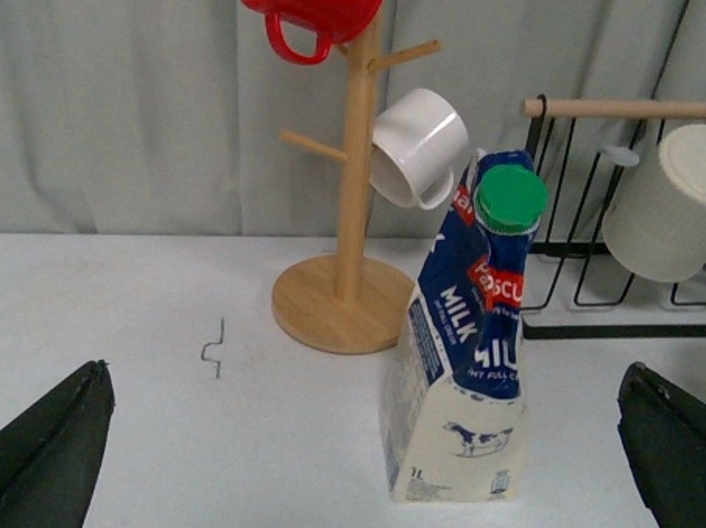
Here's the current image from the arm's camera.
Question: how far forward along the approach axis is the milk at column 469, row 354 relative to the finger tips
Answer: Roughly 6.3 in

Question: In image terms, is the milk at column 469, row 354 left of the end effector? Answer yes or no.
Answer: No

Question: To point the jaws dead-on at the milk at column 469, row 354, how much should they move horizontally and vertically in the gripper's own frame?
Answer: Right by 3.0 in, down by 5.3 in

